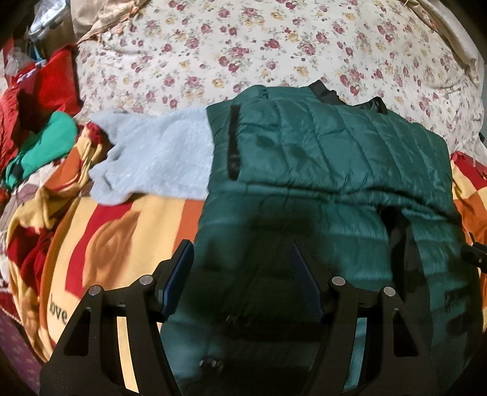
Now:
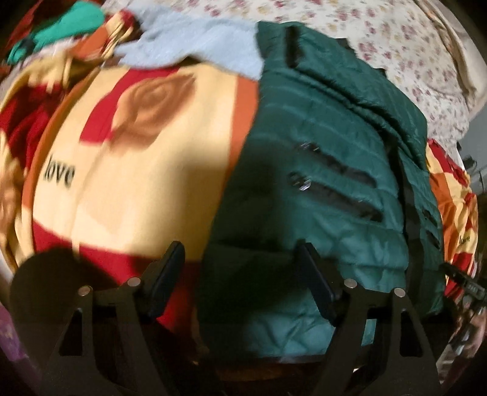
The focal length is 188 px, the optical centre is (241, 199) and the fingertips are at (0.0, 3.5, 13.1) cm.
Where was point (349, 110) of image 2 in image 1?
[332, 203]
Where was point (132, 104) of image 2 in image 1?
[94, 257]
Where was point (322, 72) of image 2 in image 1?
[271, 175]
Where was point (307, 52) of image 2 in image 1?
[244, 154]
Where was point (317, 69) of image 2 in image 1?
[263, 173]
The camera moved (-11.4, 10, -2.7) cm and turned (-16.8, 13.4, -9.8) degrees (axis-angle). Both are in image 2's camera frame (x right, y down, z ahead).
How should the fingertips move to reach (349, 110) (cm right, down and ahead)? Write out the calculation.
Match in image 1: (332, 203)
Lens distortion: too large to triangulate
Estimated depth ≈ 23.3 cm
Right of the camera ≈ 16.9 cm
Down from the camera ≈ -13.8 cm
From the fingertips = (right, down, depth) - fingertips = (16.9, -13.8, 23.3) - (0.0, 3.5, 13.1) = (16.9, -17.3, 10.2) cm
Would the fingertips close on that exact spot? no
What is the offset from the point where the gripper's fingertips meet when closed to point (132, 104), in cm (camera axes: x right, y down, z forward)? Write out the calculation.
Match in image 1: (94, 257)
Lens distortion: too large to triangulate
Estimated depth ≈ 16.8 cm
Right of the camera ≈ -12.3 cm
Down from the camera ≈ -10.9 cm
From the fingertips = (right, down, depth) - fingertips = (-12.3, -10.9, 16.8) - (0.0, 3.5, 13.1) = (-12.3, -14.4, 3.7) cm
Would the fingertips close on that exact spot? no
